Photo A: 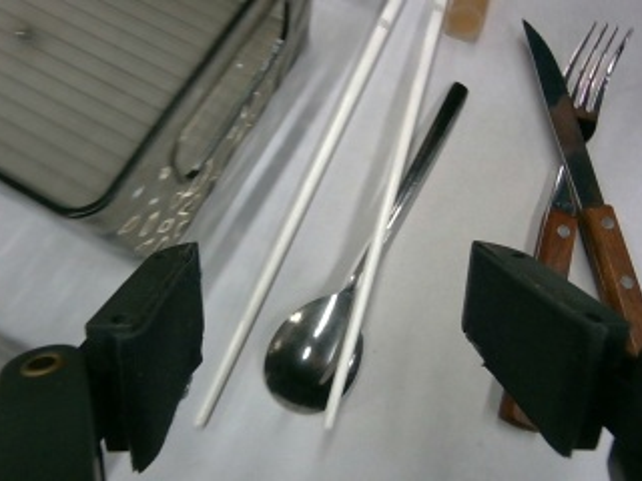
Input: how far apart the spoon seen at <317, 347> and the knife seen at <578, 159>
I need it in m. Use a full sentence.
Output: The distance from the spoon seen at <317, 347> to the knife seen at <578, 159> is 0.156 meters.
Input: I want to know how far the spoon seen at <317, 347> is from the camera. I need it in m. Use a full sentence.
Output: In camera coordinates, the spoon seen at <317, 347> has a depth of 0.187 meters.
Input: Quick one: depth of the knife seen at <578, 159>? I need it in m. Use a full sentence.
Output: The distance between the lens and the knife seen at <578, 159> is 0.217 meters.
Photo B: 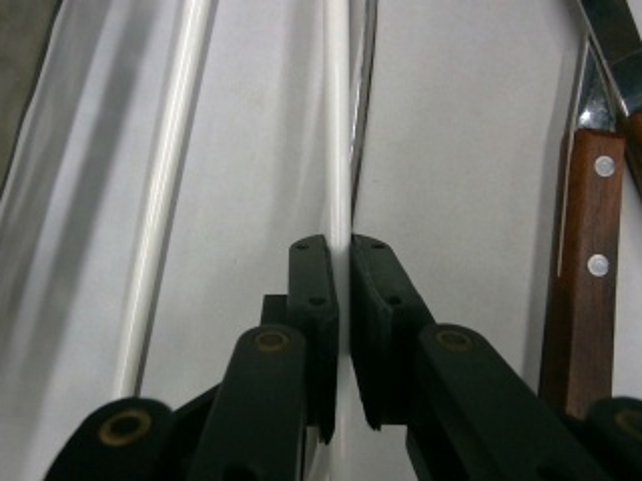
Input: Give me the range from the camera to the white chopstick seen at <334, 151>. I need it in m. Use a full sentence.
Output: The white chopstick seen at <334, 151> sits 0.118 meters from the camera.
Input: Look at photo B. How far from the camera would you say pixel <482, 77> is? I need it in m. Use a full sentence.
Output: Pixel <482, 77> sits 0.128 meters from the camera.
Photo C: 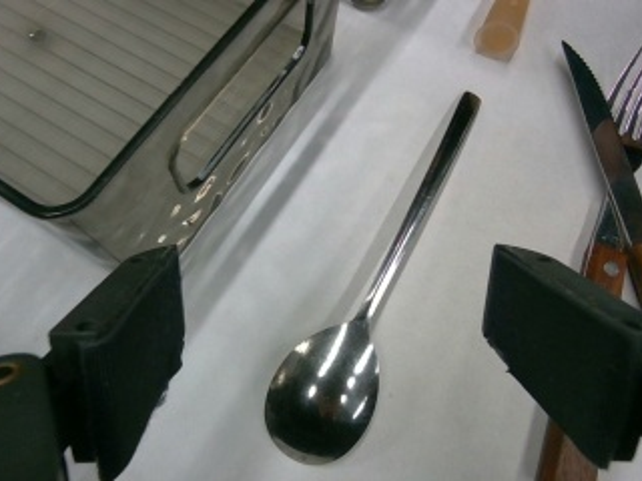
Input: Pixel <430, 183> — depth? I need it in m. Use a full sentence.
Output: Along the camera's viewing axis, pixel <430, 183> is 0.198 meters out.
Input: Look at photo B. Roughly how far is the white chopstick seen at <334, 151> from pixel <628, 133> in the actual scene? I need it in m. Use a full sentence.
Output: The distance of the white chopstick seen at <334, 151> from pixel <628, 133> is about 0.082 meters.
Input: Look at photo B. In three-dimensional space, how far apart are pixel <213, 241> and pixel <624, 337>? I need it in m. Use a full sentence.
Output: As the crow flies, pixel <213, 241> to pixel <624, 337> is 0.121 meters.
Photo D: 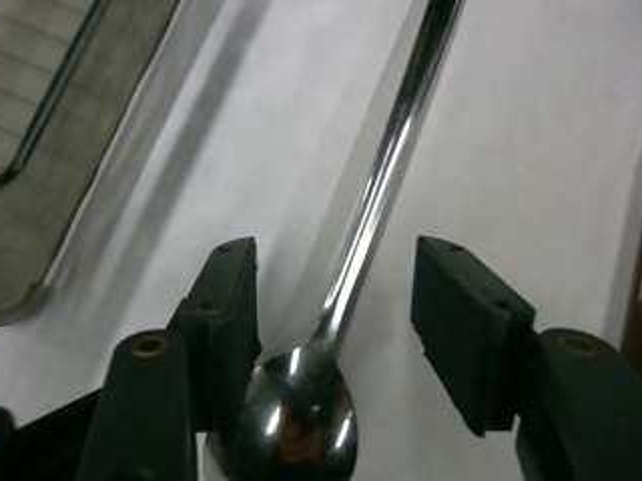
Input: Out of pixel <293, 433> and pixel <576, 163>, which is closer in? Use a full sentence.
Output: Checking pixel <293, 433> against pixel <576, 163>, the one with less depth is pixel <293, 433>.
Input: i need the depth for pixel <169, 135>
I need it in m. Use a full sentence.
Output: The distance between the lens and pixel <169, 135> is 0.125 meters.
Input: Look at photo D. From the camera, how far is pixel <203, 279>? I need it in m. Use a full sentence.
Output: Measured from the camera, pixel <203, 279> is 0.080 meters away.
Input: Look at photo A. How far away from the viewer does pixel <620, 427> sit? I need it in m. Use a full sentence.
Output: The depth at pixel <620, 427> is 0.065 meters.
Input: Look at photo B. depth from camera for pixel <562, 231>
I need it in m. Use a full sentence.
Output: Pixel <562, 231> is at a depth of 0.122 meters.
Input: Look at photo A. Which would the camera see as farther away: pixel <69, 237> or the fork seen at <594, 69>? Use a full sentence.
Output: Given pixel <69, 237> and the fork seen at <594, 69>, the farther one from the lens is the fork seen at <594, 69>.
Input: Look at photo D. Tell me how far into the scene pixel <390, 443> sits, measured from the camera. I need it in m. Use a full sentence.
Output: Along the camera's viewing axis, pixel <390, 443> is 0.116 meters out.
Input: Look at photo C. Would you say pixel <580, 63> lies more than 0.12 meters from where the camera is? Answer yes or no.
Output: yes
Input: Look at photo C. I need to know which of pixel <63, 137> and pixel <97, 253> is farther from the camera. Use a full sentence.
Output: Comparing pixel <97, 253> and pixel <63, 137>, the more distant object is pixel <63, 137>.
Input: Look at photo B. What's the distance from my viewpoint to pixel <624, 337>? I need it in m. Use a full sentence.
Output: From where the picture was taken, pixel <624, 337> is about 0.129 meters away.
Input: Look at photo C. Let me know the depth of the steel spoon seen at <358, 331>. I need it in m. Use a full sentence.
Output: In camera coordinates, the steel spoon seen at <358, 331> has a depth of 0.173 meters.
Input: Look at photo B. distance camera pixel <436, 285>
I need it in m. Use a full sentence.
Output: The distance from the camera to pixel <436, 285> comes out to 0.124 meters.
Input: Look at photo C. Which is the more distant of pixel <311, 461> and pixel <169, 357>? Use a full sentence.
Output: Between pixel <311, 461> and pixel <169, 357>, the greater distance from the camera belongs to pixel <311, 461>.
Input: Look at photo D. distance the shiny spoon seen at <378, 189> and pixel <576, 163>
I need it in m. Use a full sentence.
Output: The distance from the shiny spoon seen at <378, 189> to pixel <576, 163> is 0.057 meters.
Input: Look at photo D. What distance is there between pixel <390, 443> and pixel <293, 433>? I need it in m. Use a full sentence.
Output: The distance from pixel <390, 443> to pixel <293, 433> is 0.034 meters.
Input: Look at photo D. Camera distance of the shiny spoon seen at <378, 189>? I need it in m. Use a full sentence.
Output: From the lens, the shiny spoon seen at <378, 189> is about 0.124 meters away.
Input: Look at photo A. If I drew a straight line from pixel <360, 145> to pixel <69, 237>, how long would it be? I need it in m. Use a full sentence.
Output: Between pixel <360, 145> and pixel <69, 237>, the distance is 0.144 meters.
